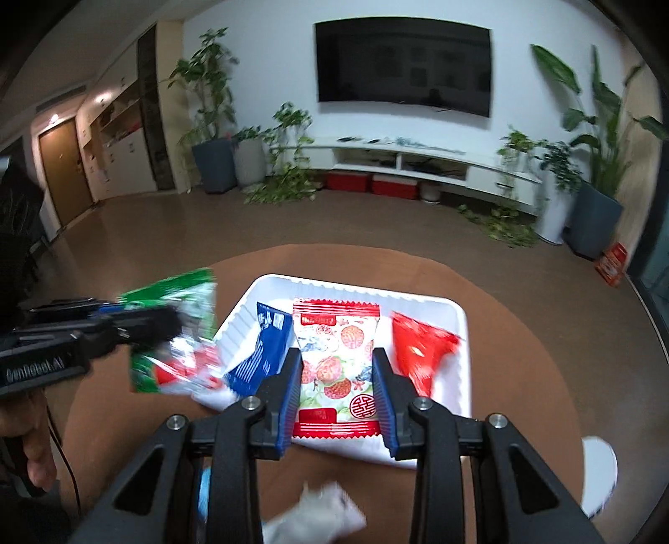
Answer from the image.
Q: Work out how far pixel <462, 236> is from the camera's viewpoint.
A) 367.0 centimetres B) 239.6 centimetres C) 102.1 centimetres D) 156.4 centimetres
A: D)
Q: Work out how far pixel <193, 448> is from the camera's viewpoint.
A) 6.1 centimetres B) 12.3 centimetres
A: A)
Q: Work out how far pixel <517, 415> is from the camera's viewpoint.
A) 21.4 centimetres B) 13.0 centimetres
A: A)
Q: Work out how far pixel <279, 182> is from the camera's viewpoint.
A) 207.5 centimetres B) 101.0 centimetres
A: A)
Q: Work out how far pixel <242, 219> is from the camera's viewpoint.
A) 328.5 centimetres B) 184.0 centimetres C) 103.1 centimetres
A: B)
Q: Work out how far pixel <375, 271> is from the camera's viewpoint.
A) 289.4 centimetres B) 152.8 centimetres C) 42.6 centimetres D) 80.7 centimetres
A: C)
